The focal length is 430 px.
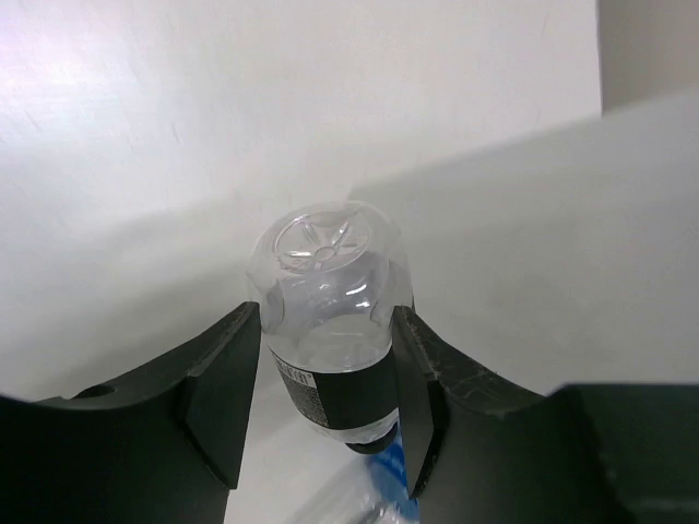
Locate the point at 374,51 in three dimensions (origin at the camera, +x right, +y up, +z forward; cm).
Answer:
(2.6, 16.7, 33.2)

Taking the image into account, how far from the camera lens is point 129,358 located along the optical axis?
0.816 ft

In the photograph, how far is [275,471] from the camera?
0.32 m

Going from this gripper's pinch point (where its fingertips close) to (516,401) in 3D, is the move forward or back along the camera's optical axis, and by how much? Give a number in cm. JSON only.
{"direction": "back", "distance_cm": 8.1}

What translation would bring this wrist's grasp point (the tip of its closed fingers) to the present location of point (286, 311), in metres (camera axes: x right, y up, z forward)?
(-0.014, 0.001, 0.002)

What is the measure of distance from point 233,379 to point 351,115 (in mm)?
262

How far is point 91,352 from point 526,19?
50.9cm

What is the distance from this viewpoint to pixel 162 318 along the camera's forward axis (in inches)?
10.14

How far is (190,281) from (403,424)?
0.613 feet

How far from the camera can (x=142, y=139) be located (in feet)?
0.78

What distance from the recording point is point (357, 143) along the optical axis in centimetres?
33.3

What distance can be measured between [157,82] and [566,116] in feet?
1.60

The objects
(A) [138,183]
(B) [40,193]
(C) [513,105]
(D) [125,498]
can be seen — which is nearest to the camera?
(D) [125,498]

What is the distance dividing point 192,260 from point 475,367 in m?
0.21

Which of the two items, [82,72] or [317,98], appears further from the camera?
[317,98]

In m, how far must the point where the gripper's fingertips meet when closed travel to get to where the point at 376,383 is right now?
0.03

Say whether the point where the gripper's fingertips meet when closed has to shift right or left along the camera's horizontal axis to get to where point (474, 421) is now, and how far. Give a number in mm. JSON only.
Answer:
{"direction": "right", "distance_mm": 22}

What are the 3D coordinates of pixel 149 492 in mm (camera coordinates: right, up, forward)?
(-31, -36, 68)

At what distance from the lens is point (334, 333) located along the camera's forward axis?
0.15m

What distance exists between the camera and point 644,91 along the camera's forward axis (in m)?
0.65

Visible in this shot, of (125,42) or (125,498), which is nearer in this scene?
(125,498)

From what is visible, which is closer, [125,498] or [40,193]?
[125,498]

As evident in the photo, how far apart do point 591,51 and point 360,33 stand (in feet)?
1.31

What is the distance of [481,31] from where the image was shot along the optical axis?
0.41 metres

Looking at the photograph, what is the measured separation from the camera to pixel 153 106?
24.0 cm

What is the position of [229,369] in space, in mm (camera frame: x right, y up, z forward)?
(-28, -26, 107)

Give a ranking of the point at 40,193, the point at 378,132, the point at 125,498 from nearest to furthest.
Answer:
the point at 125,498, the point at 40,193, the point at 378,132
